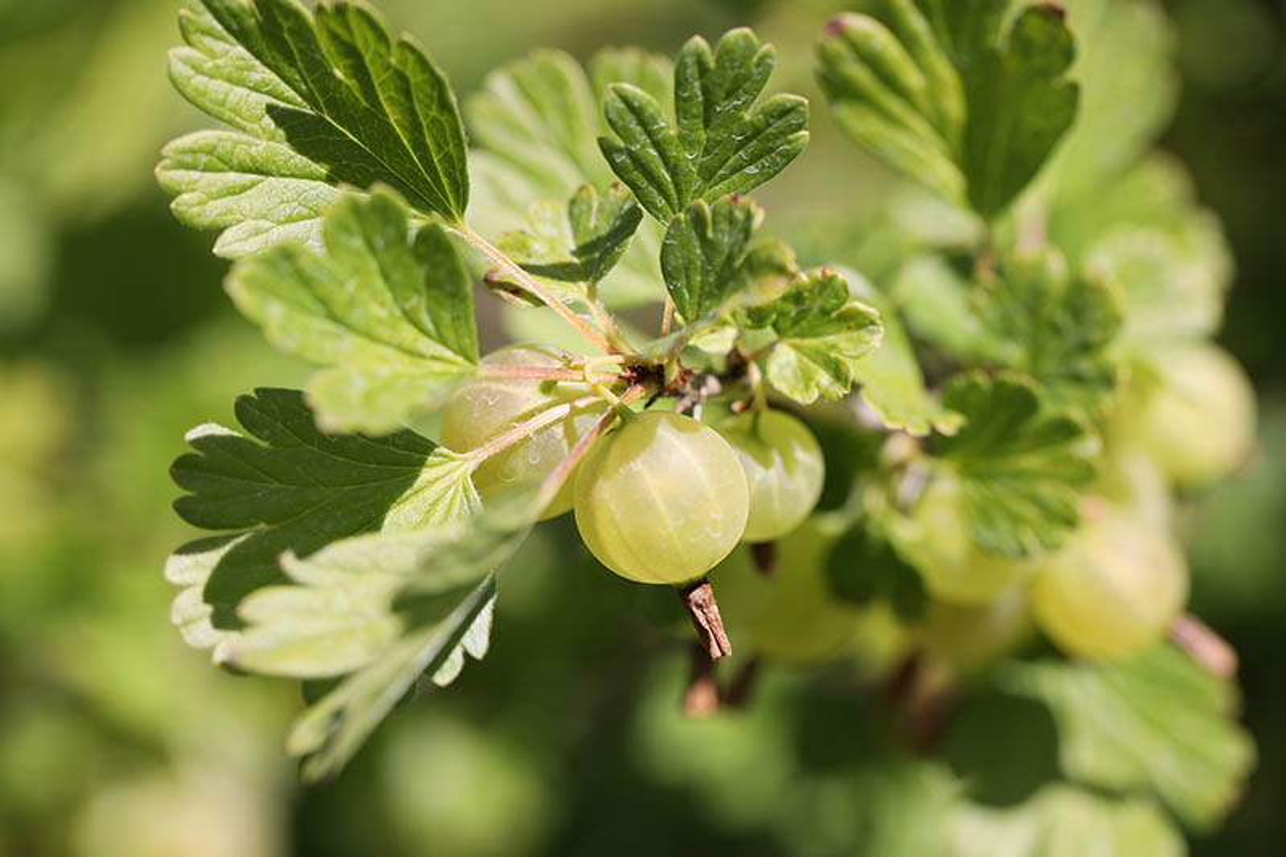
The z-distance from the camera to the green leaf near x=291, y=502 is 14.6cm.
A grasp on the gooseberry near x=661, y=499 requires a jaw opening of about 1.5cm.
